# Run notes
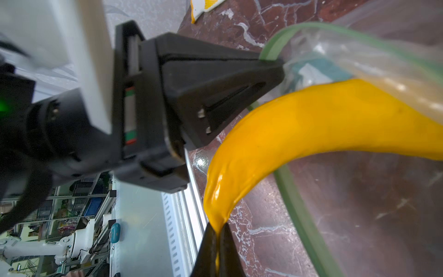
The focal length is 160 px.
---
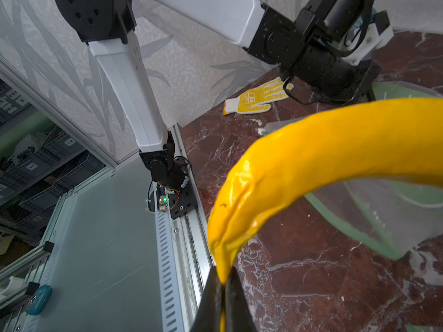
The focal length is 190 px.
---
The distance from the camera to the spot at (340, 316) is 24.2 cm.
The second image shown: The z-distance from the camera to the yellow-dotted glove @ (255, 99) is 61.3 cm.
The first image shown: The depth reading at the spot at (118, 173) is 6.5 cm.
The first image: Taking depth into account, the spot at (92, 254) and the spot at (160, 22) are 95.5 cm apart.
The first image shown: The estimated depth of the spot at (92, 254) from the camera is 71.1 cm.
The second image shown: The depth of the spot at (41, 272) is 54.7 cm.
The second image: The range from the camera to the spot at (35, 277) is 54.4 cm.
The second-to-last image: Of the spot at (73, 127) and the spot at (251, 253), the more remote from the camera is the spot at (251, 253).
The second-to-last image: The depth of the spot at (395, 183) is 12.2 cm.
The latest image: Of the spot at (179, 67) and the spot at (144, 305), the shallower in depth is the spot at (144, 305).
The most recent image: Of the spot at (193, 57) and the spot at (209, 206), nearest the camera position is the spot at (209, 206).
